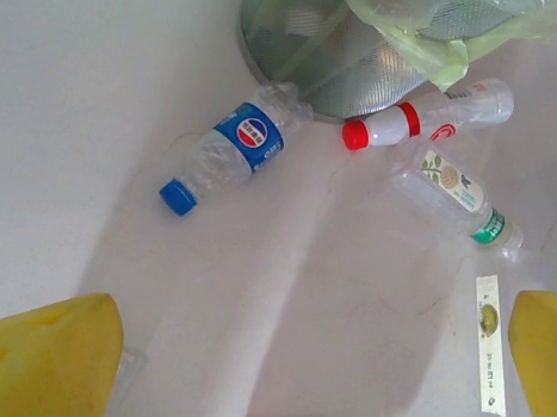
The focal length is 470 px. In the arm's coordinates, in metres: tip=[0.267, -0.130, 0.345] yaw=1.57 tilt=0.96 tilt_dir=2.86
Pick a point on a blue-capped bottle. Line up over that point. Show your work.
Blue-capped bottle: at (252, 134)
Going straight down, the gripper lands at: (165, 359)
Offset right in the picture ≈ 0.048 m
Offset up in the picture ≈ 0.180 m
Picture right, in the arm's axes = (cos(yaw), sin(yaw)) = (cos(1.57), sin(1.57)) = (0.001, 1.000)
Picture up, in the arm's axes = (-sin(yaw), cos(yaw)) = (-1.000, 0.001)
Move = offset right × picture right + offset up × picture up = 0.048 × (0.001, 1.000) + 0.180 × (-1.000, 0.001) = (-0.180, 0.048) m
Target = tip + move = (0.267, -0.130) + (-0.180, 0.048) = (0.087, -0.082) m
Length of the move = √((-0.180)² + 0.048²) = 0.186 m
Lined up before the move (within 0.02 m)? 0.186 ≥ 0.02, so no
